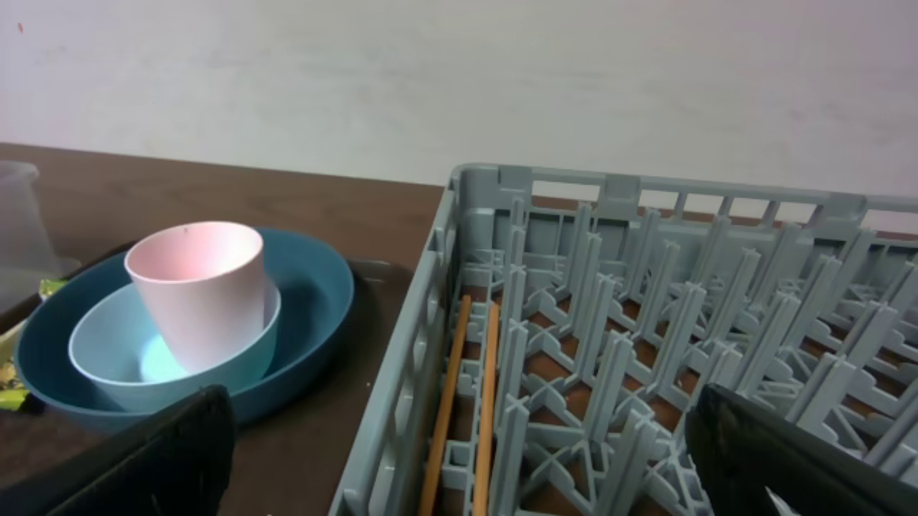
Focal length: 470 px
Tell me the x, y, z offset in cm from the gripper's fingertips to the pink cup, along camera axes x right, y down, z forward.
-17.3, -2.9, 21.4
